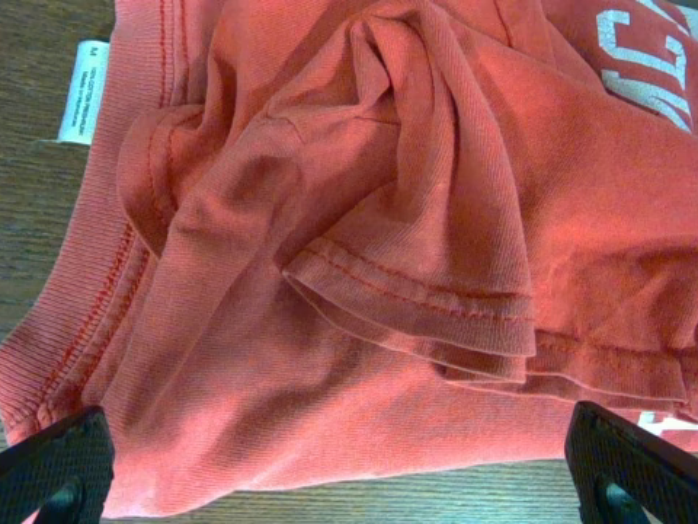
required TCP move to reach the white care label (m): left by 0.08, up by 0.06, forward by 0.09
